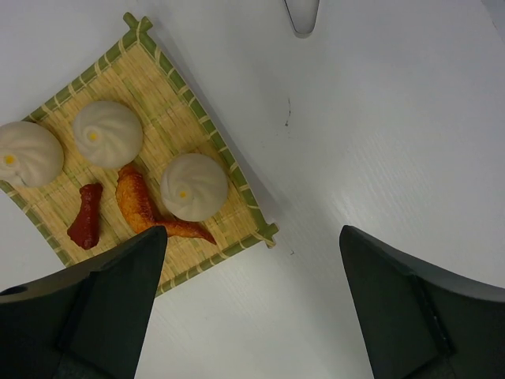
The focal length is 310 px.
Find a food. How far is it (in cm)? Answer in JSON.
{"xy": [30, 150], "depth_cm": 26.2}
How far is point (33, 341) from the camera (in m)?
0.062
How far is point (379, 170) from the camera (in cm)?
27.1
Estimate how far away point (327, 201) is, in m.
0.282
